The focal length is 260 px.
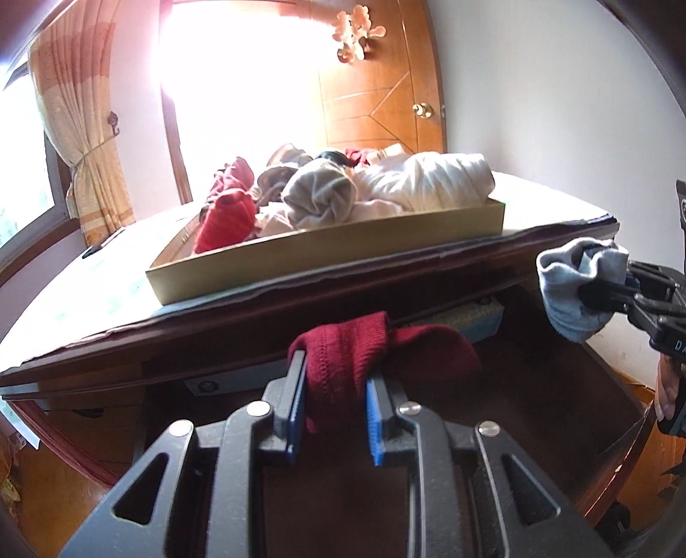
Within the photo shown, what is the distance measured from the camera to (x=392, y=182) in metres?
0.242

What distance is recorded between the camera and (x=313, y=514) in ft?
0.560

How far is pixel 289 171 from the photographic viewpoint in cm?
28.1

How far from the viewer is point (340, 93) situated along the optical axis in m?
1.027

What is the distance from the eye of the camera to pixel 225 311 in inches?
6.71

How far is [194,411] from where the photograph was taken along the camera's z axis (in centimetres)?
25.4

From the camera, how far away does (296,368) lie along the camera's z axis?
0.350 ft

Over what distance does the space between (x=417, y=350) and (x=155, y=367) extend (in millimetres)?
197

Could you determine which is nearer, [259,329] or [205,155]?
[259,329]

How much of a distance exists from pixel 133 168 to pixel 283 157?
1.002 m

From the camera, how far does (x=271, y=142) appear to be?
1.262 m

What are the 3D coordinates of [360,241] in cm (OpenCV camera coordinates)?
(1.8, -3.8, 19.2)

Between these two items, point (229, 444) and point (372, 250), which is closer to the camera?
point (229, 444)

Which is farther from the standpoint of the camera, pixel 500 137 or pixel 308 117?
pixel 308 117

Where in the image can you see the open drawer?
(557, 386)

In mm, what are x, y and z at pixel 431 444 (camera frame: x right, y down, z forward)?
(28, 44, 64)

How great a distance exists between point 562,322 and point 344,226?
0.609 ft

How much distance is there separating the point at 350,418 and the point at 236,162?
1.196 ft
